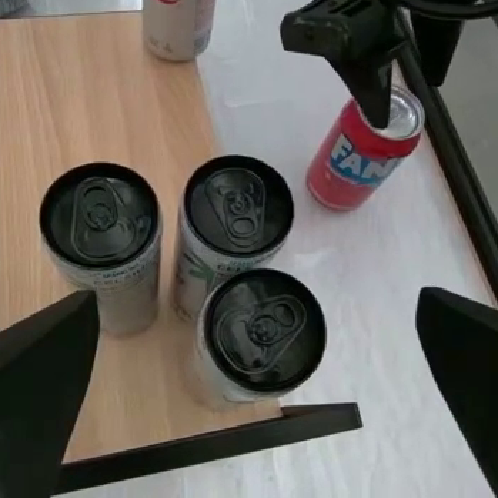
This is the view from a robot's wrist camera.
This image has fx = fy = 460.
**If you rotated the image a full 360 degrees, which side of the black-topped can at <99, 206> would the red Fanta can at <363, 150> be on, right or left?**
right

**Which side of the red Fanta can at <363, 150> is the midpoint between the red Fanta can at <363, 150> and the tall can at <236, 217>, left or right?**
left

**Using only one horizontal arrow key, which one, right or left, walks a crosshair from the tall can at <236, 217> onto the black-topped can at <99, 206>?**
left

